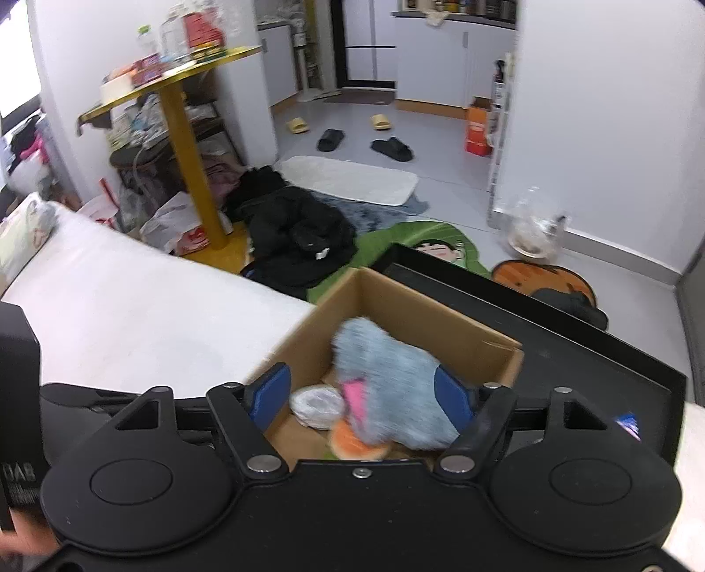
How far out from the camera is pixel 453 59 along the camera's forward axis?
1.64m

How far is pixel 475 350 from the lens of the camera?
0.24m

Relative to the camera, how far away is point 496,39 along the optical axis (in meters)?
1.43

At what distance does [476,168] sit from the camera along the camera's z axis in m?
1.45

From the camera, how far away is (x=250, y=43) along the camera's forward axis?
1079 mm

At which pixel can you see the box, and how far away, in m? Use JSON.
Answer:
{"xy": [424, 309], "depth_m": 0.253}

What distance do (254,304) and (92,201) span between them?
1.18 metres

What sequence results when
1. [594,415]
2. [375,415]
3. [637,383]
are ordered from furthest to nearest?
[637,383]
[375,415]
[594,415]

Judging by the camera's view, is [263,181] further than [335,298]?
Yes

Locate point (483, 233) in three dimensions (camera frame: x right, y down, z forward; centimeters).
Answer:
(44.5, -21.1, 113.6)

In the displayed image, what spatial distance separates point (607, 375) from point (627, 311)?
89.5 cm

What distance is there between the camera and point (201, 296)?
1.278 ft

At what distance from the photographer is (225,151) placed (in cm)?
129.7

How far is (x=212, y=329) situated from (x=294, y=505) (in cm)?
35.3

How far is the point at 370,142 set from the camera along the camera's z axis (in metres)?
1.67

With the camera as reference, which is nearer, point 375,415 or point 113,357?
point 375,415

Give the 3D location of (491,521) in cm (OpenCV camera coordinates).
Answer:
(2.1, 3.7, 4.0)

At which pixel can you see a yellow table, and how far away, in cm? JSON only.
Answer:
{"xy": [176, 101], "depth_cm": 68.5}

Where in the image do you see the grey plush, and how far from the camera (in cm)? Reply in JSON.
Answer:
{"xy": [387, 357], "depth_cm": 23.4}

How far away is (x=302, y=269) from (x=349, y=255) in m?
0.16
